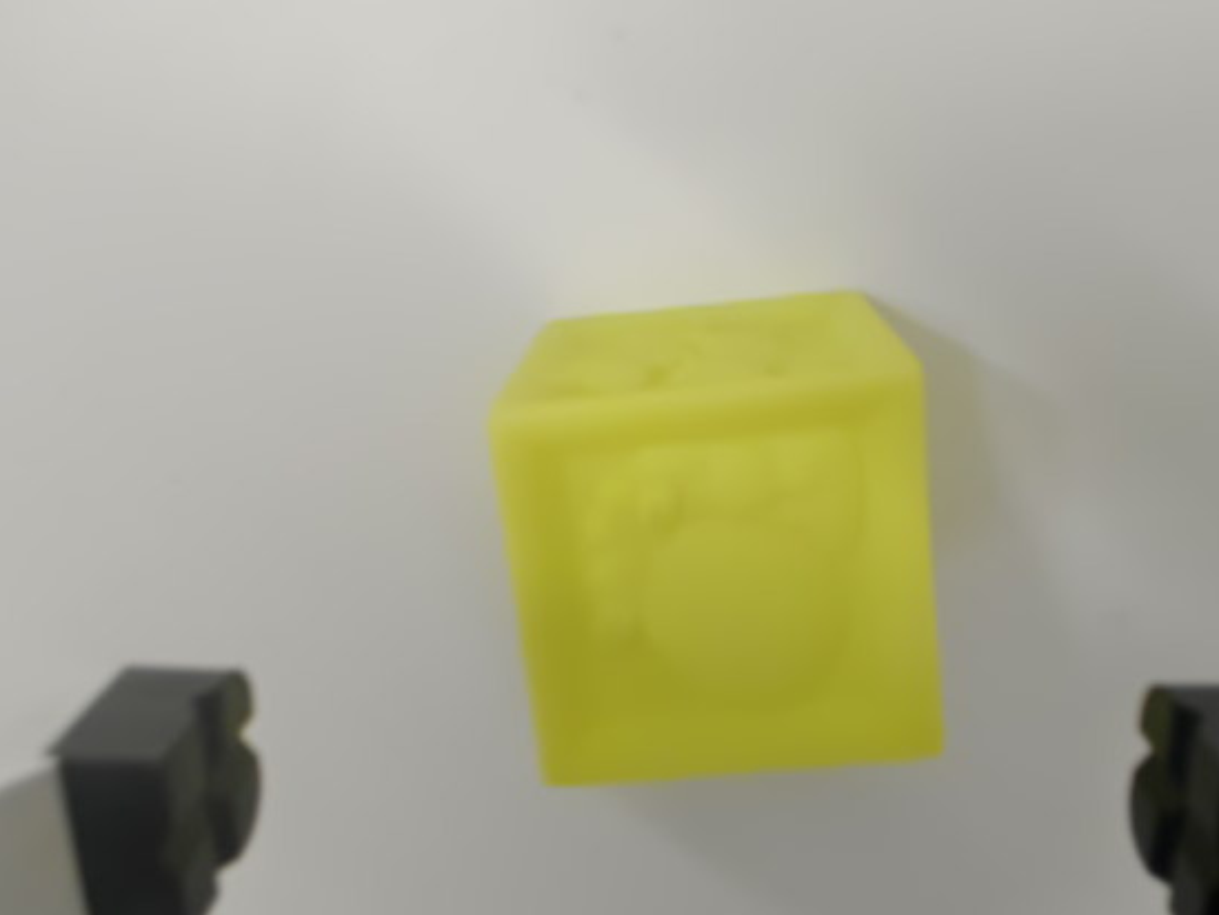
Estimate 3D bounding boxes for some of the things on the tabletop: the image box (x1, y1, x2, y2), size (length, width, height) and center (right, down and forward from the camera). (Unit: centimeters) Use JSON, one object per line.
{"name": "yellow cube", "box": [491, 293, 944, 784], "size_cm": [5.7, 5.4, 4.9], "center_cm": [1.7, 0.8, 16.8]}

